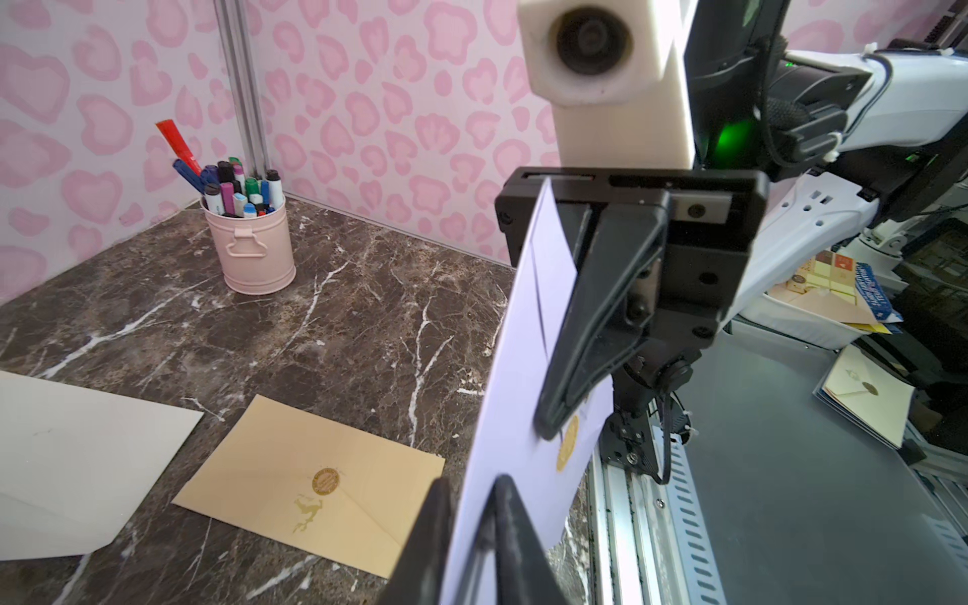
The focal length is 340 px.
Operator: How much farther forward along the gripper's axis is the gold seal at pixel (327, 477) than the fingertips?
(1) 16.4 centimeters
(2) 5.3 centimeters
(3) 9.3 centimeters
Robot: (1)
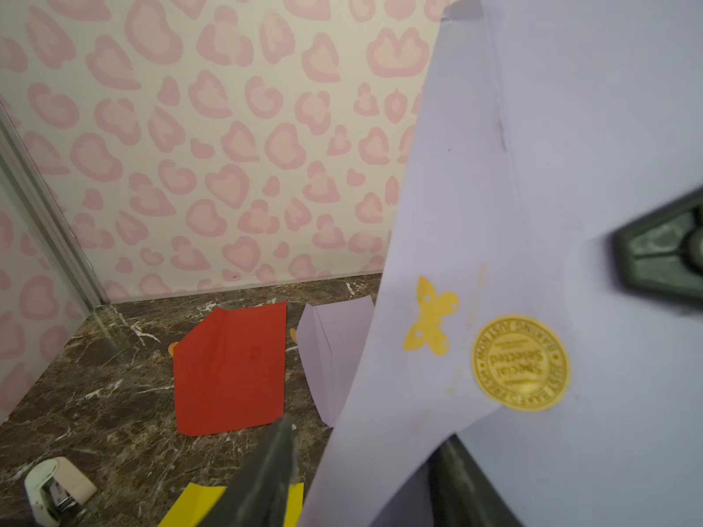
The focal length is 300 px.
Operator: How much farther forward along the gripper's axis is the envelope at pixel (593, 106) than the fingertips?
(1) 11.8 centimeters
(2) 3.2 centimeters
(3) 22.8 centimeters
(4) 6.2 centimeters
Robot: (2)
